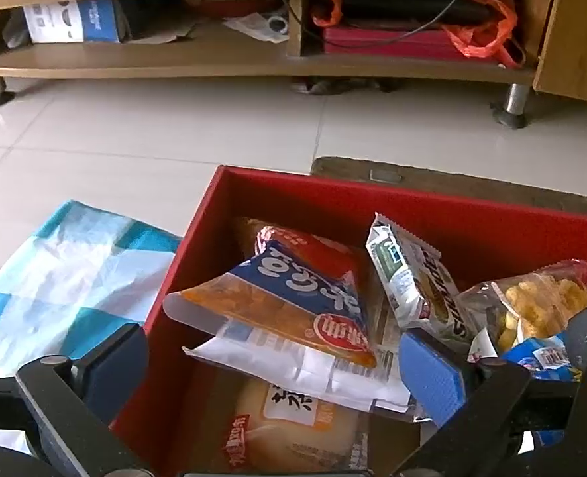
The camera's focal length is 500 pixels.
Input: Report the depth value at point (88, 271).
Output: Around 30.8 cm.
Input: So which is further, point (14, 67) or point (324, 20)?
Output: Point (14, 67).
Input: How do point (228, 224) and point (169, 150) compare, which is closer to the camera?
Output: Point (228, 224).
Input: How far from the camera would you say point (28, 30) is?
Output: Around 89.1 cm.
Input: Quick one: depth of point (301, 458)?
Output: Around 18.8 cm.
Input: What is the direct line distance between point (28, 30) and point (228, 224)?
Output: Around 91.7 cm.
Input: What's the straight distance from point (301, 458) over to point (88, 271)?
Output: Around 19.5 cm.
